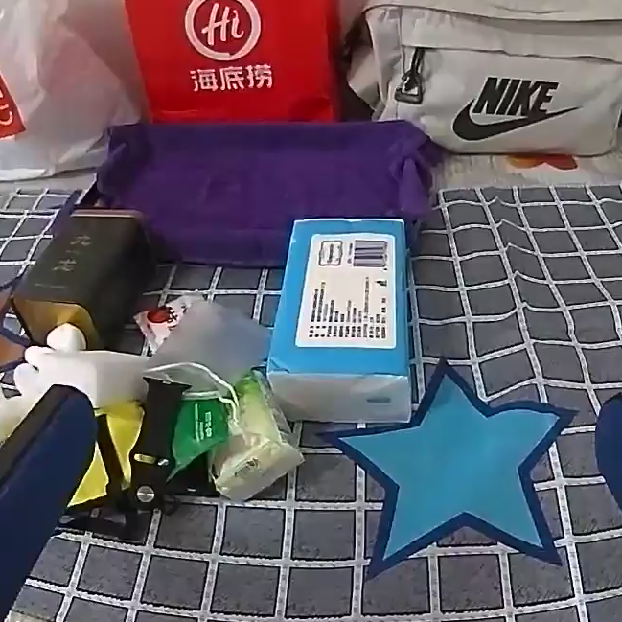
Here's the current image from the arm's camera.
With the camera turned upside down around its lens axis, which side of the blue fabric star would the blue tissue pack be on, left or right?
Right.
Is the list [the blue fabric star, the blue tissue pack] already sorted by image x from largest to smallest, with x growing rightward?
Yes.
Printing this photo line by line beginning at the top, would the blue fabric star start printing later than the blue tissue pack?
Yes.
